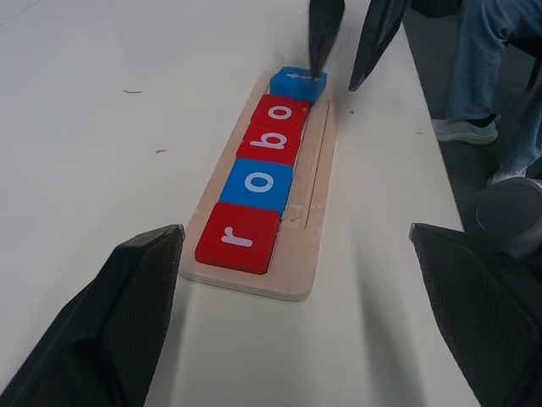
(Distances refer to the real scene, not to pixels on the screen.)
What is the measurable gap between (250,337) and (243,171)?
0.272ft

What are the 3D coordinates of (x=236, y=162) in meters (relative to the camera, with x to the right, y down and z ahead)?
(-0.018, -0.023, 0.183)

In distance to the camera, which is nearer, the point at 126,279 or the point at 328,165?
the point at 126,279

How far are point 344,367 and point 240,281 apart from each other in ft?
0.173

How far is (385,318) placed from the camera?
0.461ft

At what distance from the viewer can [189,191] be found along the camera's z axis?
0.177 meters

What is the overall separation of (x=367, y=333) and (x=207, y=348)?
0.065 m

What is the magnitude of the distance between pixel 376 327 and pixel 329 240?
4.4 cm

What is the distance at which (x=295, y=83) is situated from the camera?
22.7 cm

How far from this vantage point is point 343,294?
0.482 ft

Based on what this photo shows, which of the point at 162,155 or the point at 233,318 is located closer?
the point at 233,318

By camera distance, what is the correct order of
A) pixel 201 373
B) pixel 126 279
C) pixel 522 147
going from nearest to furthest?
pixel 126 279 → pixel 201 373 → pixel 522 147

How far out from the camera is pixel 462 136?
1.065 metres

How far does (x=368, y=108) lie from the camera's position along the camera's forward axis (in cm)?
23.6

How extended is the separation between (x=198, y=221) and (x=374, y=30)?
0.135 m

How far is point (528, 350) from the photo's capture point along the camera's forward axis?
0.200 ft

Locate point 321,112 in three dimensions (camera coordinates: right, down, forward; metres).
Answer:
(0.034, -0.062, 0.228)

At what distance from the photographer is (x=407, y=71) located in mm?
270

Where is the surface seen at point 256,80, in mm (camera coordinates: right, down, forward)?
(-11, -92, 249)

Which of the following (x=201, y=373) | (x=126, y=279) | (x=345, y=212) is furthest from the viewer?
(x=345, y=212)

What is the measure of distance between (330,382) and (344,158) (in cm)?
12.4

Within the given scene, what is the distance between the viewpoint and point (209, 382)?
0.125 m

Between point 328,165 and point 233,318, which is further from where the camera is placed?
point 328,165
